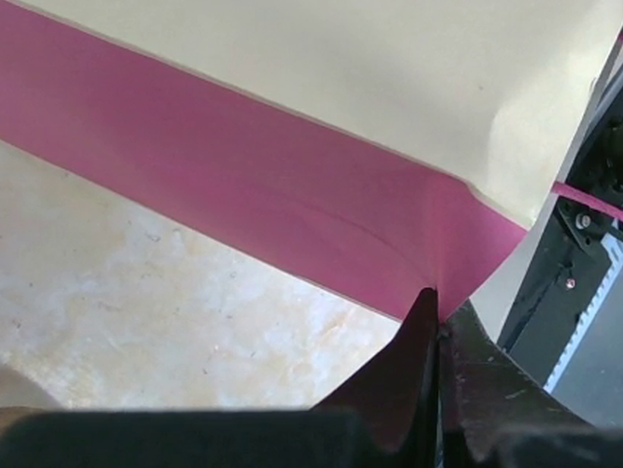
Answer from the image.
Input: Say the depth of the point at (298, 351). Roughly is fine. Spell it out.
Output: three hundred eighty-three millimetres
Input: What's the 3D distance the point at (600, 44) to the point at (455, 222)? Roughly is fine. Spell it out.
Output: thirty-eight millimetres
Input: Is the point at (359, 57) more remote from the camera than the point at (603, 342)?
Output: no
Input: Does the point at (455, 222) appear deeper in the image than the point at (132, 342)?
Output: no
